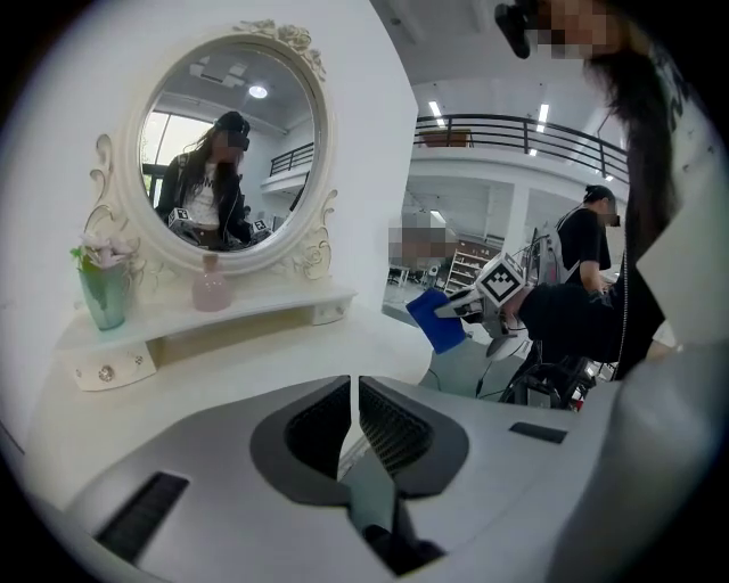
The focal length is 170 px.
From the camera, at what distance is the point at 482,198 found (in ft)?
9.162

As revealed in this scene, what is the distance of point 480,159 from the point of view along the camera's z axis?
187.8 cm

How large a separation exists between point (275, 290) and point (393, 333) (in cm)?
38.3

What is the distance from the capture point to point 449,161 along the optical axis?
7.146 feet

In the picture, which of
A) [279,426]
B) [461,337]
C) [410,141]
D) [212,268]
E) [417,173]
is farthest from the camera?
[417,173]

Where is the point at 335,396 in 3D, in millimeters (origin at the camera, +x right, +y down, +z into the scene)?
(-14, 58, 84)

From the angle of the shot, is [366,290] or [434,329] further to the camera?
[366,290]

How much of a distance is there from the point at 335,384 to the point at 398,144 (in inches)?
41.94

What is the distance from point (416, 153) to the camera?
2.426m

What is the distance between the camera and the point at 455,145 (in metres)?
2.210

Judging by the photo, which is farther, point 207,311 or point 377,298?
point 377,298

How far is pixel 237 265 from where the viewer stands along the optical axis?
34.9 centimetres

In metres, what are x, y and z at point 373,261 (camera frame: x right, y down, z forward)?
(0.056, -0.147, 0.863)

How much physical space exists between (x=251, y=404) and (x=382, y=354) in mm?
388

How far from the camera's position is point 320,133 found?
40.6cm

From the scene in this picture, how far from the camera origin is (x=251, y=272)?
390mm

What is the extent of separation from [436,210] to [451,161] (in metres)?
1.877
